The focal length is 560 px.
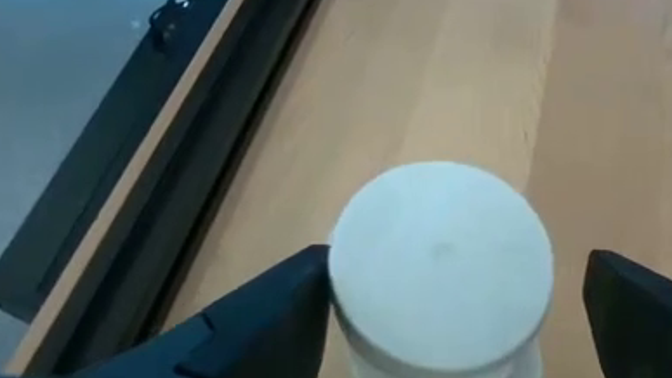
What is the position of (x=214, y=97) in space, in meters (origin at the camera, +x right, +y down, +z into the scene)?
(-0.040, -0.031, 0.197)

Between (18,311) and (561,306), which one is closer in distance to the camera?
(561,306)

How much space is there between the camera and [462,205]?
96 millimetres

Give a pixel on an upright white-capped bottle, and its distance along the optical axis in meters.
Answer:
[440, 293], 0.089 meters

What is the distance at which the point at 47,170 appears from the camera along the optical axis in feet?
4.09

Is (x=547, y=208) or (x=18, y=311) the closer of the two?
(x=547, y=208)

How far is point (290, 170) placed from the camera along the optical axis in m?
0.20

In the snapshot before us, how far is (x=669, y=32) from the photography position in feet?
0.74

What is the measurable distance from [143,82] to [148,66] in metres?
0.03

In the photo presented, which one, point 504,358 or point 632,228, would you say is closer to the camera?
point 504,358

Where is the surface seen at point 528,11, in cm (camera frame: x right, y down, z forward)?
(8.4, -7.8, 23.5)

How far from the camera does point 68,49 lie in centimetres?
141.3

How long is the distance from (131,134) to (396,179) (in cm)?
58.9

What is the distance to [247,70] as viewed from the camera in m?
0.20

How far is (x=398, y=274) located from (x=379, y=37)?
0.520ft

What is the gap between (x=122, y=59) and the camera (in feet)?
4.54

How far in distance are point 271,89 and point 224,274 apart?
0.07 m

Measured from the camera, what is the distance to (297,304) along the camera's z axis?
0.09 m
